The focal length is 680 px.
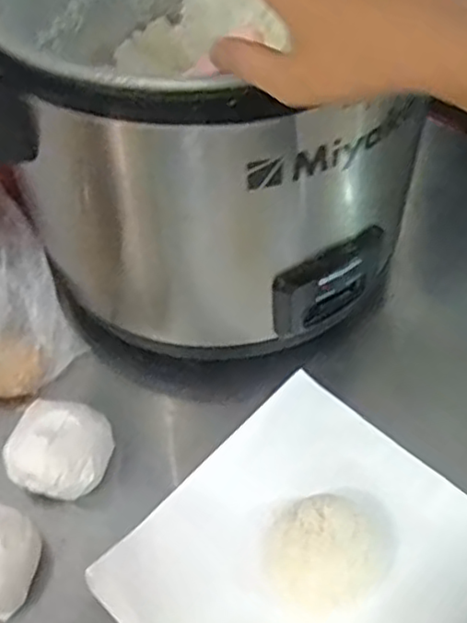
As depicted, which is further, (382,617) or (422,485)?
(422,485)

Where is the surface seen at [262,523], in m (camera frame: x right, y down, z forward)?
(0.025, 0.182, 0.576)

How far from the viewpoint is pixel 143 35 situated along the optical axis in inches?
27.47

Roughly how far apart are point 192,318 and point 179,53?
26.8cm

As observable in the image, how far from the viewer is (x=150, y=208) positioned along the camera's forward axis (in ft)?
1.832

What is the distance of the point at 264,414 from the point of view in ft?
2.069

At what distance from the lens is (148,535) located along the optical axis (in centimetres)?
55.8

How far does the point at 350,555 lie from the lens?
1.694 ft

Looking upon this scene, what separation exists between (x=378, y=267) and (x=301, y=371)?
12.4 centimetres

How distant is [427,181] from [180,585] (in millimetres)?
439

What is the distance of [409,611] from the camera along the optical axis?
1.717ft

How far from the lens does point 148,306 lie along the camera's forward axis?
633 mm

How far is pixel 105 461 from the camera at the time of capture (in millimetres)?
583

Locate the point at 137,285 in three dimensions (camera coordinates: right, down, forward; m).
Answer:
(-0.086, -0.023, 0.615)

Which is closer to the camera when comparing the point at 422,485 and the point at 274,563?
the point at 274,563

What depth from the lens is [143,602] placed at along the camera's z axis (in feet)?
1.743

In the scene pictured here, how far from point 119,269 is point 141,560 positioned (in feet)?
0.809

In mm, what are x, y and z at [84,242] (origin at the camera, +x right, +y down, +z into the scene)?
(-126, -58, 578)

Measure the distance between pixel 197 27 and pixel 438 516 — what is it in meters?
0.517

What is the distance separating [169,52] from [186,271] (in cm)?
23.7

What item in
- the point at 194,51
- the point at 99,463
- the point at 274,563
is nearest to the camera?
the point at 274,563

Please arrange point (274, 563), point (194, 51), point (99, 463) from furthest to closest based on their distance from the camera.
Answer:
1. point (194, 51)
2. point (99, 463)
3. point (274, 563)

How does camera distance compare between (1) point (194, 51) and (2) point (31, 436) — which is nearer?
(2) point (31, 436)
